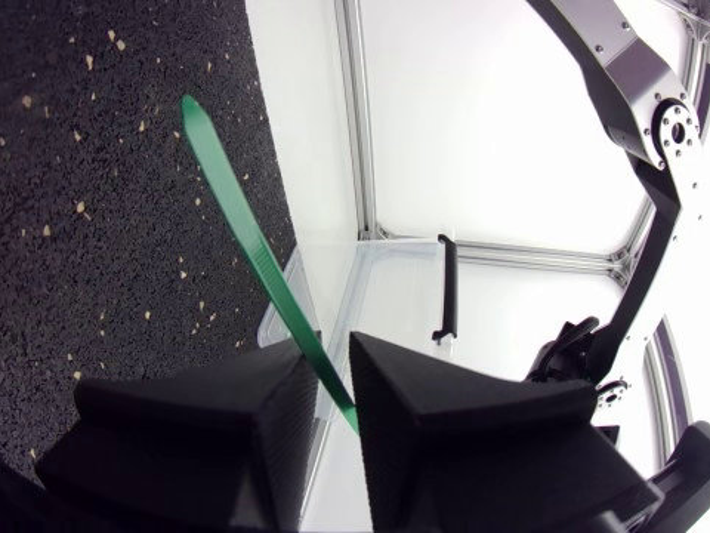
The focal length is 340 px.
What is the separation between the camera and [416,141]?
2.218 ft

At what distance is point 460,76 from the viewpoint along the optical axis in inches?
21.68

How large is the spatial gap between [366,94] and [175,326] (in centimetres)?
57.0

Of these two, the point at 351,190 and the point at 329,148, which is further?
the point at 351,190

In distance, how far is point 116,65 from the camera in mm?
113

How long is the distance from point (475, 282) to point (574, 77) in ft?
1.751

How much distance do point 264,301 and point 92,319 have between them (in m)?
0.200

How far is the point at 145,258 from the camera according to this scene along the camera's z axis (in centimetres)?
16.2

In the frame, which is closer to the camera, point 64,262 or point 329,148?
point 64,262

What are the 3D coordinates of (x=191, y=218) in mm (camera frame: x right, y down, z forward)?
(-107, -31, 201)

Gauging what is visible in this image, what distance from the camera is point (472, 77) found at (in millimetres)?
547

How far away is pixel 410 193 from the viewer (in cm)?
77.3

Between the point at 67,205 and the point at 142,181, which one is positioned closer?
the point at 67,205

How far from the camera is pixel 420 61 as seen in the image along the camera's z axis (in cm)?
54.8

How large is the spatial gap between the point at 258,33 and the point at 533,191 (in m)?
0.670

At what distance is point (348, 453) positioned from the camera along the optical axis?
54.0 centimetres

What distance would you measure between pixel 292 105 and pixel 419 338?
11.63 inches

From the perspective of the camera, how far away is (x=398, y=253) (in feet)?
1.136

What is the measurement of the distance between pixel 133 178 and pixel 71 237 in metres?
0.050

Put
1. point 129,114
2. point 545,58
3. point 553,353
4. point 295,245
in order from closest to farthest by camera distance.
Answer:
point 129,114, point 553,353, point 295,245, point 545,58

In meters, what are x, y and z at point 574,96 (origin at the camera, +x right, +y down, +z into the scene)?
(0.451, -0.333, 0.509)

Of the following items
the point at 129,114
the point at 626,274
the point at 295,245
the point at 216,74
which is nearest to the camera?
the point at 129,114

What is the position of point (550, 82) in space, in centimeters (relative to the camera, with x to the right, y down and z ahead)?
(39.2, -35.4, 50.6)
